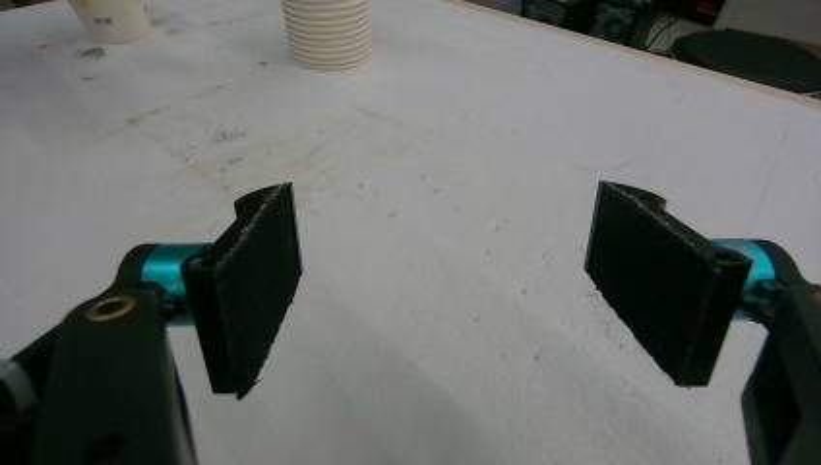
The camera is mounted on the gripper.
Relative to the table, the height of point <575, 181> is 0.0 cm.
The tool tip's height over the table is 7.2 cm.
